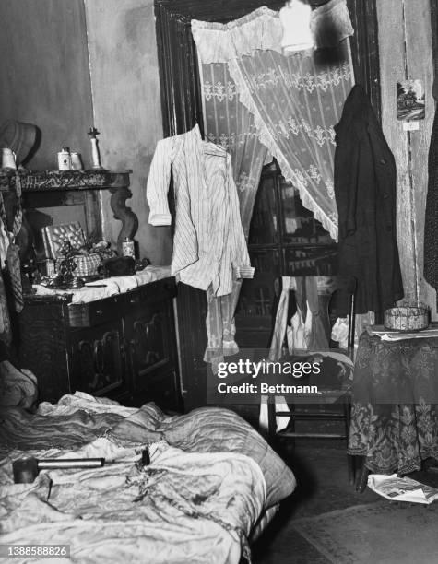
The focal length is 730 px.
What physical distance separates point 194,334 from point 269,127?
4.85 ft

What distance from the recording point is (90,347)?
408cm

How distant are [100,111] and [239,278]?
4.95 ft

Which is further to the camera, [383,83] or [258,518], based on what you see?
[383,83]

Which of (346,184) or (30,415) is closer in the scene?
(30,415)

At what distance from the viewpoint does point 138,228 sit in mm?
5000

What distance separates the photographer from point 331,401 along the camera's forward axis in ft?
14.1

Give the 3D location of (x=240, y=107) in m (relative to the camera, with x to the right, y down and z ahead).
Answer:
(0.13, -1.11, 4.61)

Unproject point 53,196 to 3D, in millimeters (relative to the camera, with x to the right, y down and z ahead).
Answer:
(-1041, -538, 4582)

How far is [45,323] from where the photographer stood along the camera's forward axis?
12.9 ft

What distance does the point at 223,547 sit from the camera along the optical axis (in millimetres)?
2033

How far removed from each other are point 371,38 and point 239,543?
3192mm

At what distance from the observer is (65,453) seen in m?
2.62

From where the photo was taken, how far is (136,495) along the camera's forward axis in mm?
2291

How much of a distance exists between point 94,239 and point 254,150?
124 centimetres

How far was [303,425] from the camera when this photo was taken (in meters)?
4.68

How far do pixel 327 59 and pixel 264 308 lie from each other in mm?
1627

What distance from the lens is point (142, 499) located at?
2266mm

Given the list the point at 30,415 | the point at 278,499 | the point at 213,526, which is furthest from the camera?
the point at 30,415

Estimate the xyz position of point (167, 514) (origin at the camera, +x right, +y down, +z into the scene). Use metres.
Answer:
(-0.15, 0.69, 2.16)

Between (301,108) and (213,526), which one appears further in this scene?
(301,108)

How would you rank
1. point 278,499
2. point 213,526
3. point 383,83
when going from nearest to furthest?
point 213,526 → point 278,499 → point 383,83

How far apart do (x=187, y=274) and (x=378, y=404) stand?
1642 mm
